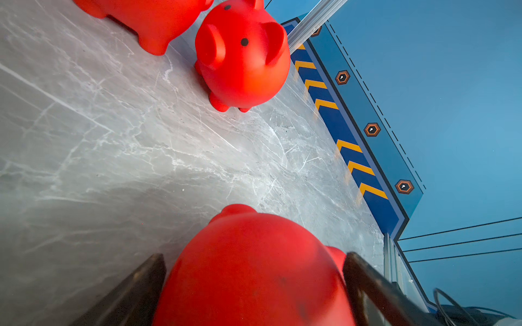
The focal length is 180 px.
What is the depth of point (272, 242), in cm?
7.9
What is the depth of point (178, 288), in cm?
7.2
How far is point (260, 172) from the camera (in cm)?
22.7
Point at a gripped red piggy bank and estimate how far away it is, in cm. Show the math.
Position in the image: (242, 41)
Edge pixels: (197, 56), (289, 56)
Size in pixels = 289 − 197 = 92 px
True size ≈ 9.2 cm
Depth = focal length × true size / size in pixels = 180 × 9.2 / 92 = 18.0 cm
